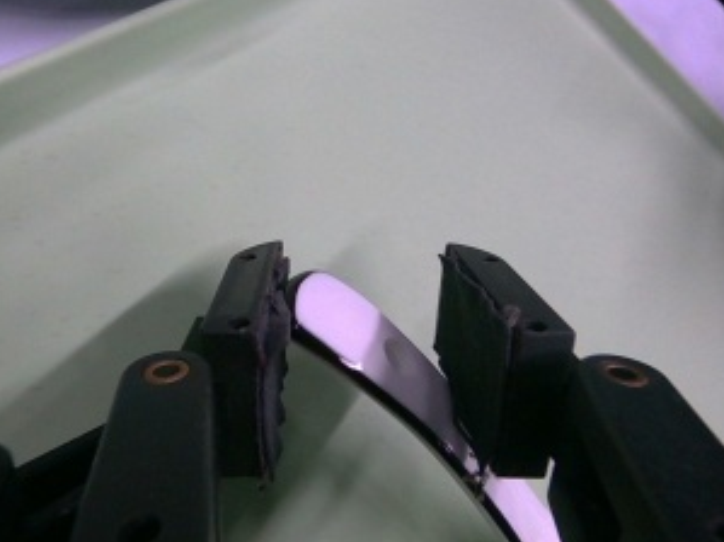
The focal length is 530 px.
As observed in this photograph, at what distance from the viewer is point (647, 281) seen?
20.0 cm

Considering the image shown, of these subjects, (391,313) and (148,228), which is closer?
(148,228)

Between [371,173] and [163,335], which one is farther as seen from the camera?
[371,173]

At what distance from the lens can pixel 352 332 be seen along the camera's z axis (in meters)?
0.087

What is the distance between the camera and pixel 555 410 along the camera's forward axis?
0.077 m

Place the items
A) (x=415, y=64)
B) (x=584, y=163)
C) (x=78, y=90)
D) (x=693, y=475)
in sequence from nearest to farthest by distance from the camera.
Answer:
1. (x=693, y=475)
2. (x=78, y=90)
3. (x=415, y=64)
4. (x=584, y=163)

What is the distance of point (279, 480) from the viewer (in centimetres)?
10.2

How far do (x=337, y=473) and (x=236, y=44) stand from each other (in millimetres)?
113

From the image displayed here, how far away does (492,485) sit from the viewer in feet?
0.287

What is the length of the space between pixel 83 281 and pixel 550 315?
82mm

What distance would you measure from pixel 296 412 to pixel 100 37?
0.090 m

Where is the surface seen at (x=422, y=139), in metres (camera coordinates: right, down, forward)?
(0.019, -0.041, 0.168)

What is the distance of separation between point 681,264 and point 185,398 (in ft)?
0.704

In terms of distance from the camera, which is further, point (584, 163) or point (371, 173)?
point (584, 163)

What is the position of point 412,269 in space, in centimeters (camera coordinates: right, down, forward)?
(1.3, 0.0, 14.2)

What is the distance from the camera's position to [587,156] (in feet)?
0.710

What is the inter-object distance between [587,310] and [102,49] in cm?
15.6

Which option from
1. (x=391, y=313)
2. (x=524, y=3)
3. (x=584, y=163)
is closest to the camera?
(x=391, y=313)

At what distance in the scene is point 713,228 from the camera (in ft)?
0.800

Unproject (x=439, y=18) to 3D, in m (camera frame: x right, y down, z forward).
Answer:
(0.029, -0.096, 0.203)

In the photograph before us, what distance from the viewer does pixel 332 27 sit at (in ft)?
0.547

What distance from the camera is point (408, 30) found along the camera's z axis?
0.618 feet

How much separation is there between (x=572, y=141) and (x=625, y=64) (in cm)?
9.0
